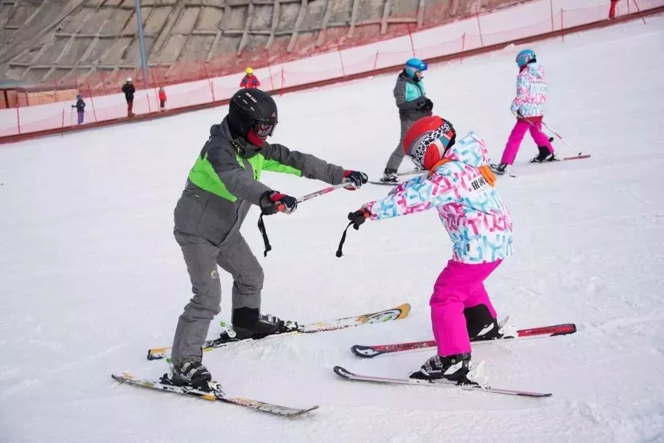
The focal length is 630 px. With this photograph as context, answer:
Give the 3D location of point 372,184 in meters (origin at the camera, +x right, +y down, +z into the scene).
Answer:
(0.60, -0.55, 9.44)

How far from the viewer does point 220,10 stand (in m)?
33.1

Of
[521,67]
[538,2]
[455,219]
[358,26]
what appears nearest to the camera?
[455,219]

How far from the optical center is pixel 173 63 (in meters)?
31.6

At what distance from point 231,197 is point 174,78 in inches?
1116

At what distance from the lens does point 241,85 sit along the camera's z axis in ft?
55.4

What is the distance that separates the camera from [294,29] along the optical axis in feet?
101

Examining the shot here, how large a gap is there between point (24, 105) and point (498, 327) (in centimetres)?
2989

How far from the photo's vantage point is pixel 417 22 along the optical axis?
94.1 ft

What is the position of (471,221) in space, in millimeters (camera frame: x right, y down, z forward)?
(809, 0, 3664)

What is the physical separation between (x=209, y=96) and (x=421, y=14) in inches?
442

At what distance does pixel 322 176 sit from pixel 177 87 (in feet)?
74.1

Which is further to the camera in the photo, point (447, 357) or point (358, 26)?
point (358, 26)

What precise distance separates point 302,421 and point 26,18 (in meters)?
39.9

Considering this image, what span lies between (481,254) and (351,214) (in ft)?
2.59

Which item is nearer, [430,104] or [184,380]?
[184,380]

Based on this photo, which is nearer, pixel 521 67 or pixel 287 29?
pixel 521 67

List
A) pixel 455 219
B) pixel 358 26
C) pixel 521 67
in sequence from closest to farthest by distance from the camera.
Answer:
pixel 455 219 → pixel 521 67 → pixel 358 26

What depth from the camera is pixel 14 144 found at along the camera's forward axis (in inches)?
779

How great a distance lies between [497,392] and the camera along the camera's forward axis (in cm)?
363

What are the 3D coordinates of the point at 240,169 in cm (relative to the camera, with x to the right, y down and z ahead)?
(-55, -31, 381)

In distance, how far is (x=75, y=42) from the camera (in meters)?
33.9

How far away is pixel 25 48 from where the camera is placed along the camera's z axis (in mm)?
34938
